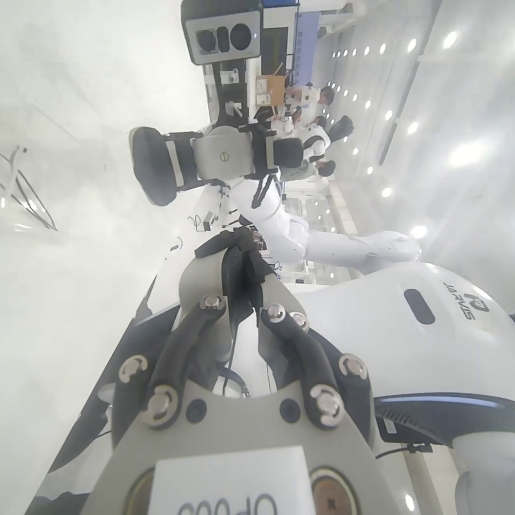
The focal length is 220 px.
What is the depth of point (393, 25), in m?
4.623
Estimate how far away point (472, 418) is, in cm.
30.0
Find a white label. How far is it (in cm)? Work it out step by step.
Pixel: (267, 482)
Edge pixels: (154, 480), (309, 480)
Apparent size = 309 − 154 = 155 px
Physical size ≈ 3.2 cm
Distance from the camera = focal length × physical size ÷ apparent size = 220 × 3.2 ÷ 155 = 4.5 cm
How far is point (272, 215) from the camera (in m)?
0.472
